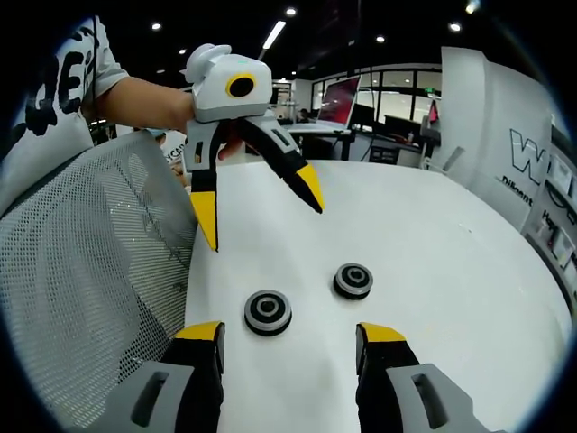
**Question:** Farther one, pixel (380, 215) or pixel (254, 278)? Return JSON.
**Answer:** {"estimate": "pixel (380, 215)"}

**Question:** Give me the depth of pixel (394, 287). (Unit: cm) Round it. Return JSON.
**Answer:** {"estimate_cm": 20}

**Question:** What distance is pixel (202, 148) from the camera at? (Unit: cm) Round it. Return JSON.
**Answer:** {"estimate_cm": 16}

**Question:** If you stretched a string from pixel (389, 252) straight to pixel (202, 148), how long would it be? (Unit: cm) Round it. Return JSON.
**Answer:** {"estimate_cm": 27}

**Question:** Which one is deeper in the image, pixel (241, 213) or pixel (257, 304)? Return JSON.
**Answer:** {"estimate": "pixel (241, 213)"}

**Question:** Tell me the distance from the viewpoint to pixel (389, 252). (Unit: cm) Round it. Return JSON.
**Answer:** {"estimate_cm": 25}

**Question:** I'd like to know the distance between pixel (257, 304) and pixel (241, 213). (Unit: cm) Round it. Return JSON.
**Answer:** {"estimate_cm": 20}

